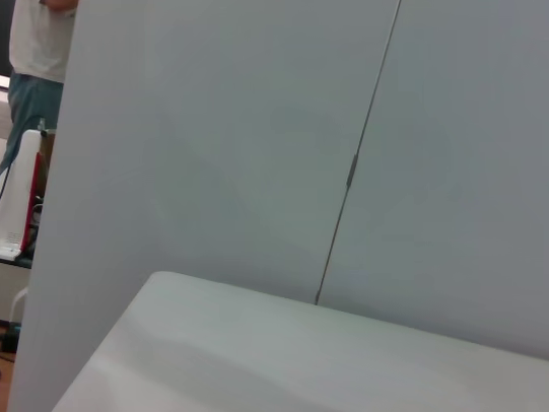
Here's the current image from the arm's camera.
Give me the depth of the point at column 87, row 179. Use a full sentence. The depth of the point at column 87, row 179 is 80.7 cm.
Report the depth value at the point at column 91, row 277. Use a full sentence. Judging by eye, the point at column 91, row 277 is 83.7 cm from the camera.
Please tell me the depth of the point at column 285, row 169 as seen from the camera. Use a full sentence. The camera sees the point at column 285, row 169 at a depth of 77.7 cm.
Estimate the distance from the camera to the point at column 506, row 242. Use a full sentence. The distance between the lens and the point at column 506, row 242 is 77.4 cm.
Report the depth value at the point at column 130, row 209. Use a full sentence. The camera's distance to the point at column 130, row 209 comes out to 80.9 cm.
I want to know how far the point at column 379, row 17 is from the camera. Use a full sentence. The point at column 379, row 17 appears at a camera distance of 72.9 cm.
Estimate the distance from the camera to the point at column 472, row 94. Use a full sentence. From where the picture was taken, the point at column 472, row 94 is about 73.9 cm away.
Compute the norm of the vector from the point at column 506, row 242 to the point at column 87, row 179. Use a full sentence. The real-world distance between the point at column 506, row 242 and the point at column 87, row 179 is approximately 54.3 cm.
